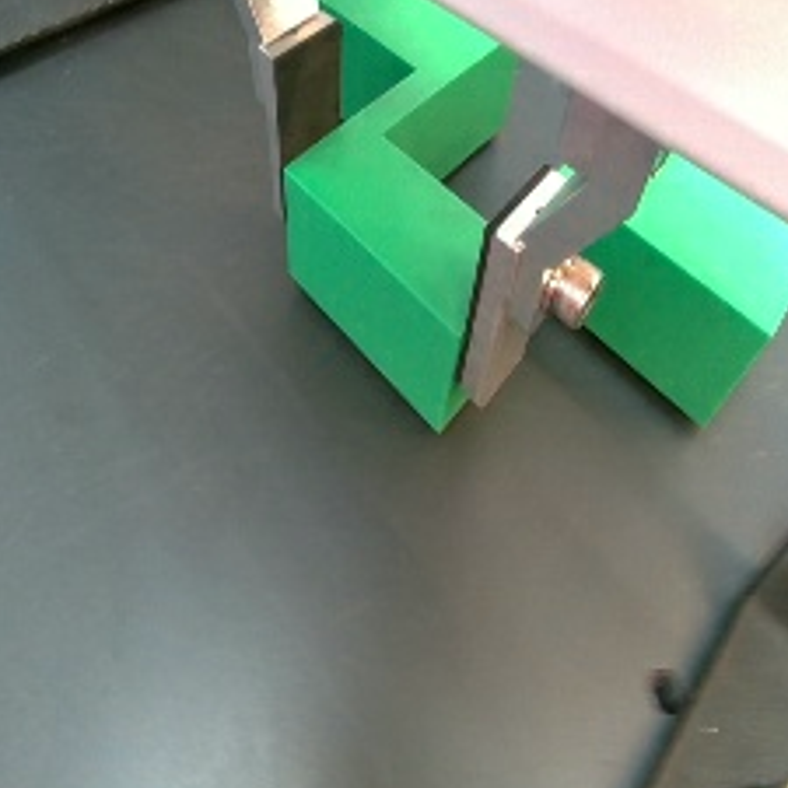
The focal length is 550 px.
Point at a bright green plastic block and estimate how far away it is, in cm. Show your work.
Position in the image: (379, 239)
Endpoints: (287, 180), (470, 208)
Size in pixels = √((470 − 287)² + (208 − 180)²) = 185 px
True size ≈ 5.2 cm
Distance from the camera = focal length × true size ÷ size in pixels = 550 × 5.2 ÷ 185 = 15.5 cm
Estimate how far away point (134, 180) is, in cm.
19.2
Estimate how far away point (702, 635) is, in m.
0.13
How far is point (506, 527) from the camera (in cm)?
13.9
